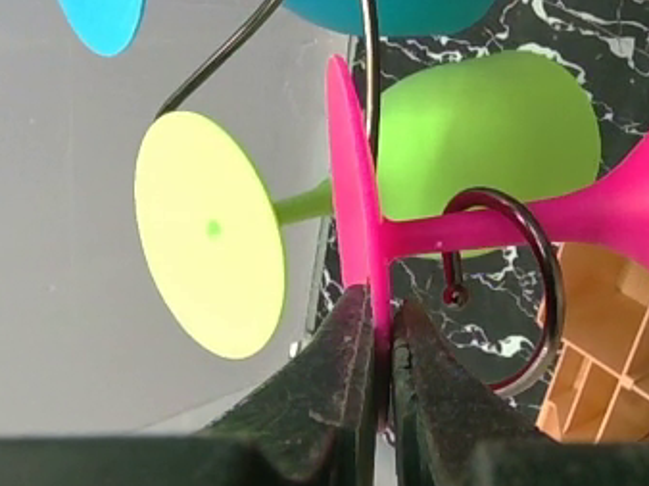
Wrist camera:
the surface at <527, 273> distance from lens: 0.560 meters
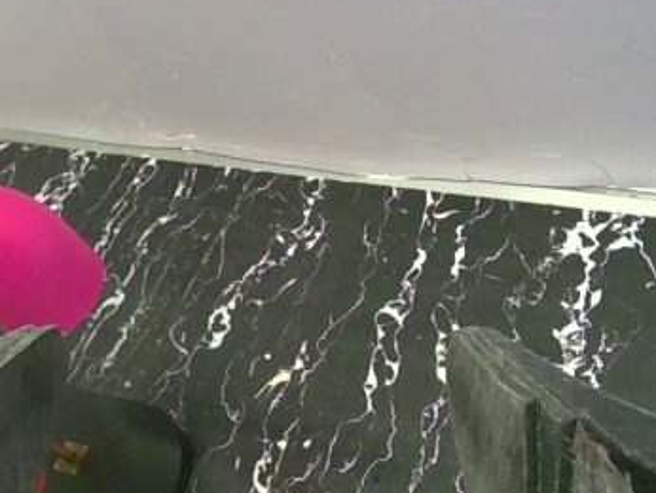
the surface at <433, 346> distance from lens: 0.599 meters
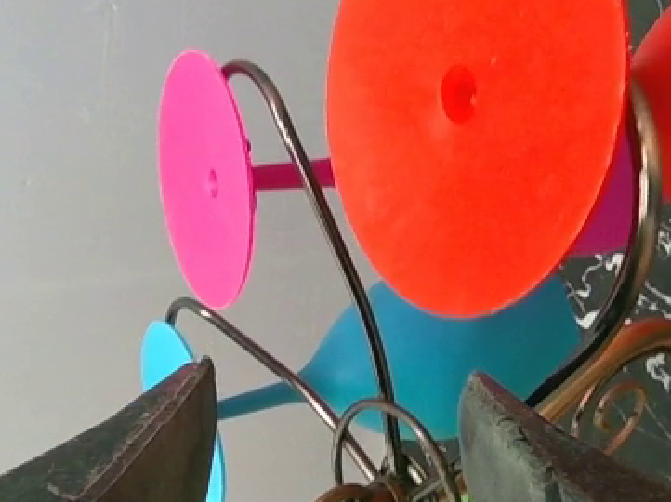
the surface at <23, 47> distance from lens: 0.463 meters
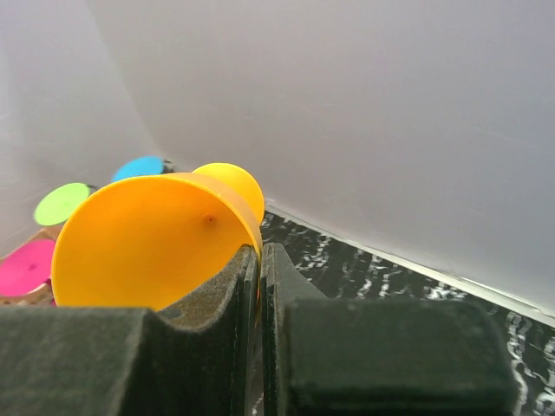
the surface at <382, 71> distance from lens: 0.504 meters
